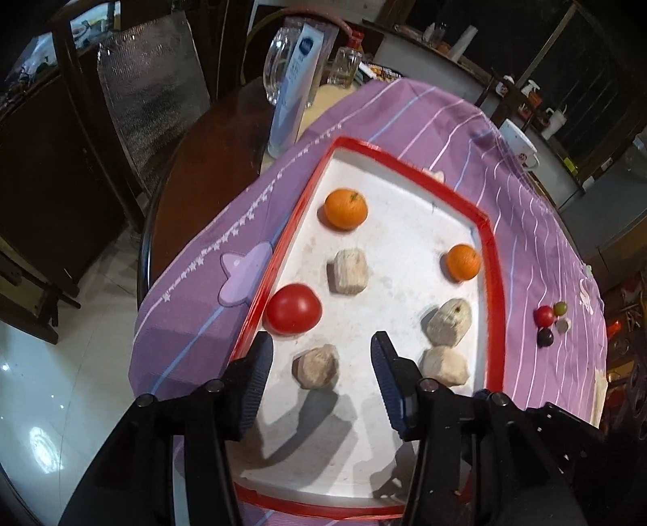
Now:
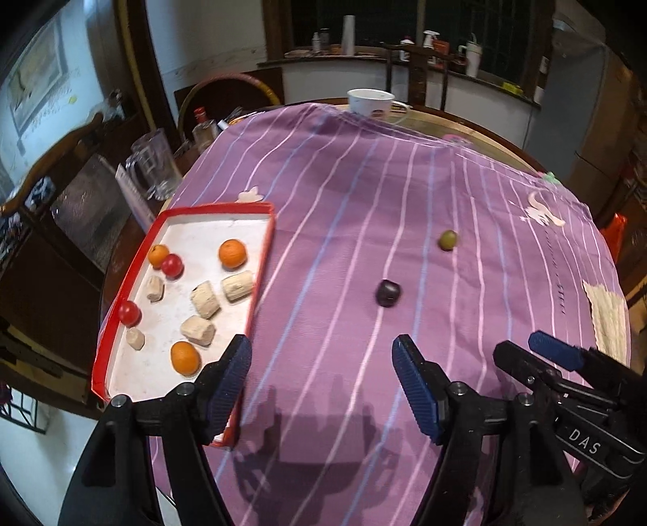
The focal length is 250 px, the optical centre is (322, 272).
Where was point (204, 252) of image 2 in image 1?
[409, 235]
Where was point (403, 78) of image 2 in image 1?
[490, 108]
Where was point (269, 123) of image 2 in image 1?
[443, 103]
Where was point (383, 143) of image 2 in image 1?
[514, 183]
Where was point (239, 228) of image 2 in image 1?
[444, 222]
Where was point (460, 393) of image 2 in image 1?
on the gripper
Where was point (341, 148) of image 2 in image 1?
[491, 171]
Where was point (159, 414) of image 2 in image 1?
on the gripper
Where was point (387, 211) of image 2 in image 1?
[533, 265]
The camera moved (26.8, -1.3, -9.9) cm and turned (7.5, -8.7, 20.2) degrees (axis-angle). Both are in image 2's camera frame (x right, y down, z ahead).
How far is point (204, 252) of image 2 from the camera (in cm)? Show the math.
Match in image 1: (409, 235)
Lens distortion: too large to triangulate
Depth by eye ≈ 31.9 cm
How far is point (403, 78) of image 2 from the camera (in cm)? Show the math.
Match in image 1: (490, 108)
Lens distortion: too large to triangulate
Depth by eye ≈ 108.4 cm
